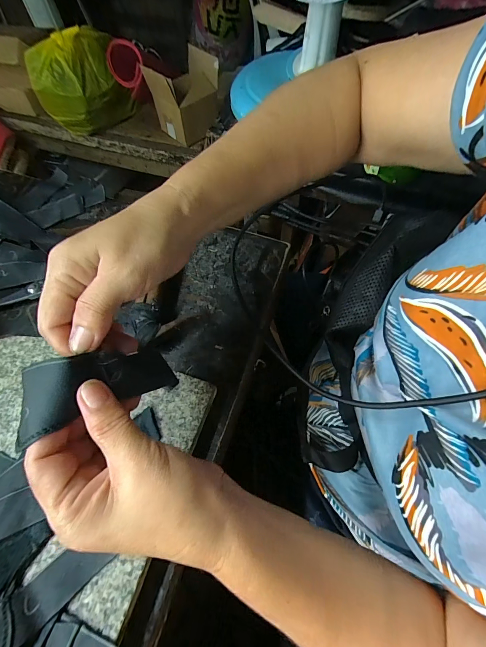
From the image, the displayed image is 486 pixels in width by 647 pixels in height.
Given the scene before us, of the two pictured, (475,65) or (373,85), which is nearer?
(475,65)

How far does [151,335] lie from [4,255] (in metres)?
0.248

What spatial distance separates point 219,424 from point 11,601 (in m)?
0.188

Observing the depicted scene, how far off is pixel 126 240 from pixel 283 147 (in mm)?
145

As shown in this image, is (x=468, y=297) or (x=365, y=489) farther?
(x=365, y=489)

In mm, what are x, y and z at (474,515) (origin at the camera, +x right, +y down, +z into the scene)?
(129, 107, 170)

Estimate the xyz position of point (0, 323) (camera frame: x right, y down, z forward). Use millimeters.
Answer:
(-279, 0, 350)

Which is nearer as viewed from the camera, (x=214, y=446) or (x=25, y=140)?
(x=214, y=446)

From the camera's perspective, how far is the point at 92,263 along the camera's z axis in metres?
0.173

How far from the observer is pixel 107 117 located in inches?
36.64

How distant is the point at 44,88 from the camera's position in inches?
31.48

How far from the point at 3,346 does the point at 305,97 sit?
0.368m

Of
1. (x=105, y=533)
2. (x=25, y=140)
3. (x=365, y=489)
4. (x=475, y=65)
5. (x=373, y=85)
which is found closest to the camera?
(x=105, y=533)

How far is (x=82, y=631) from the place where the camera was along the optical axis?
0.210 m

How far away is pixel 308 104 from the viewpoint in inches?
9.36

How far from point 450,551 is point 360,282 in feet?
0.746

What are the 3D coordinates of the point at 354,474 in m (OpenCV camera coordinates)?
(0.120, 0.163, 0.327)

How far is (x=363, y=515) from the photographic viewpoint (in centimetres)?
31.7

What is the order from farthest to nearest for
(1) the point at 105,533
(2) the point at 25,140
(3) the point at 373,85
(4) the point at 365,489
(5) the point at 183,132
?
(2) the point at 25,140, (5) the point at 183,132, (4) the point at 365,489, (3) the point at 373,85, (1) the point at 105,533

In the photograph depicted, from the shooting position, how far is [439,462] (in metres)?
0.198

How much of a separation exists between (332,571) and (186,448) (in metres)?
0.136

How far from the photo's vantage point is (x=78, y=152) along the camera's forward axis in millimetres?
1034

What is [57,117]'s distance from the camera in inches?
34.98
